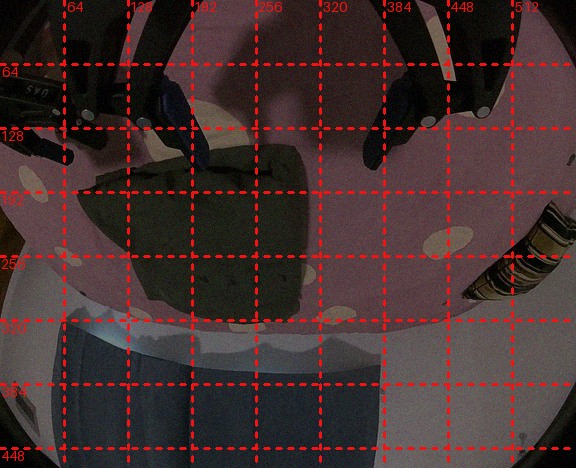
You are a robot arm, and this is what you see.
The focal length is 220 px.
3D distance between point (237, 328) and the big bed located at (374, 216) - 52 centimeters
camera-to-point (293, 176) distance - 20 centimeters
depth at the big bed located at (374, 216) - 26 centimeters
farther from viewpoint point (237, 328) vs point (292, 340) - Point (292, 340)
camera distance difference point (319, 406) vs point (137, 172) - 34 centimeters
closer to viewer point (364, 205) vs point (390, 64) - Point (390, 64)
